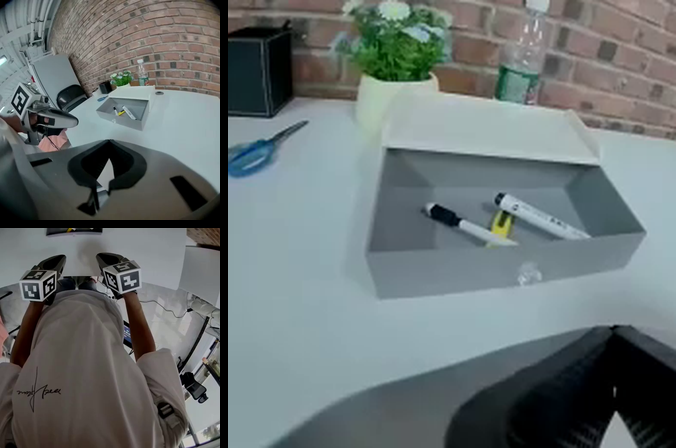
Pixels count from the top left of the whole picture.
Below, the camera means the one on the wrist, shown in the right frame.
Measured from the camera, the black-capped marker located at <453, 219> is thirty-one centimetres away.
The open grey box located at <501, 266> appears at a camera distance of twenty-four centimetres.
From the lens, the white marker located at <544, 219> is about twenty-nine centimetres away.
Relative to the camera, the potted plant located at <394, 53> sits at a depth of thirty-nine centimetres.
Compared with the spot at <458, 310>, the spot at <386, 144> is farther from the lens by five centimetres.
